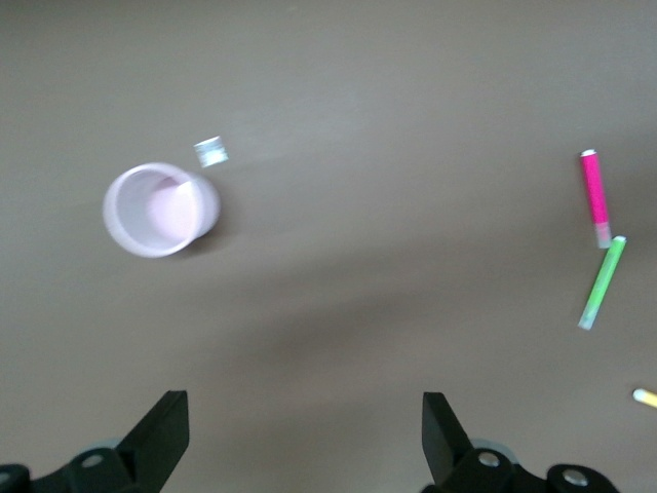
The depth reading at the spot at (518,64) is 18.7 in.
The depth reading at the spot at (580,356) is 21.5 in.
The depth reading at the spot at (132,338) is 19.6 in.
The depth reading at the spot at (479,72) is 18.7 in.
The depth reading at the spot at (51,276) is 18.7 in.
